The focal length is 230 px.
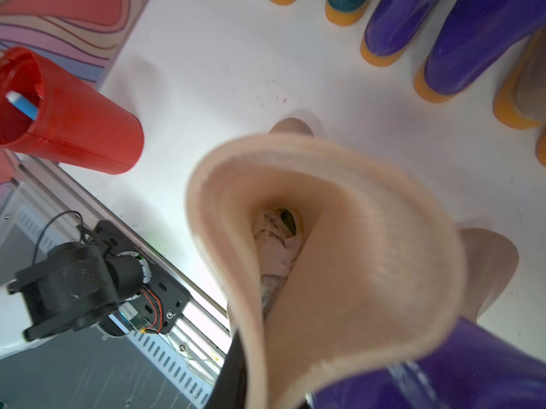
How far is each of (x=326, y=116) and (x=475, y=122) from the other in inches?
7.43

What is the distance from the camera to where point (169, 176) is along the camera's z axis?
36.3 cm

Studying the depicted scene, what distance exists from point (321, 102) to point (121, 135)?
0.30 m

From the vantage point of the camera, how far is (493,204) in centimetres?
30.7

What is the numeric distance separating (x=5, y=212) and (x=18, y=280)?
1.055ft

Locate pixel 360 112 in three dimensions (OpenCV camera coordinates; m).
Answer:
(0.123, -0.121, 0.333)

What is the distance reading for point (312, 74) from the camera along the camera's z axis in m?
0.34

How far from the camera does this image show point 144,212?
0.36 m

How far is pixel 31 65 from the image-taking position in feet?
0.83

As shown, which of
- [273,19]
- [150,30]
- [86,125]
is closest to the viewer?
[86,125]

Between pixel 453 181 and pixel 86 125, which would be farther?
pixel 453 181

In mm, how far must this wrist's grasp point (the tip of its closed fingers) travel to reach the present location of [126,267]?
297

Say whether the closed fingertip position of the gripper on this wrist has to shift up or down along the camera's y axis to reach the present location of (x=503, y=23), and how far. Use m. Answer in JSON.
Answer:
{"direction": "up", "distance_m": 0.190}

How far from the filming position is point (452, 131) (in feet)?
1.04

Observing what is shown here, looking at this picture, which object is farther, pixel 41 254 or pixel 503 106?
pixel 41 254

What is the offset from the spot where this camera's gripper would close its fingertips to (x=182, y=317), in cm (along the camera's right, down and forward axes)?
(-13.6, 11.3, 25.3)

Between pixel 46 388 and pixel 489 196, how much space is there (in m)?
0.73

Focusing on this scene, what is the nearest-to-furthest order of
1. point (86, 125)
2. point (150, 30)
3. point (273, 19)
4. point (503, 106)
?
point (86, 125), point (503, 106), point (273, 19), point (150, 30)

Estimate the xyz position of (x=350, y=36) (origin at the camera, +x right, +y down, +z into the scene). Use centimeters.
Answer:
(11.2, -22.7, 34.0)

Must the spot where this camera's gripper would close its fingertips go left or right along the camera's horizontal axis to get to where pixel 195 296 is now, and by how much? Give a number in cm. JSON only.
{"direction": "left", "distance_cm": 11.6}

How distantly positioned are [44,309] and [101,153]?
0.627 feet

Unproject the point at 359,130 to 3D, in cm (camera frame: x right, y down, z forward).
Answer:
(12.0, -9.8, 33.1)

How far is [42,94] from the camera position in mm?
226

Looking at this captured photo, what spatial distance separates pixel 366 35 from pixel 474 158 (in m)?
0.20

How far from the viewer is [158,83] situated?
14.75 inches

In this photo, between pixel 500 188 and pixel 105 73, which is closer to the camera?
pixel 500 188

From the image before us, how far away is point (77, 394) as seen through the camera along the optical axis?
358mm
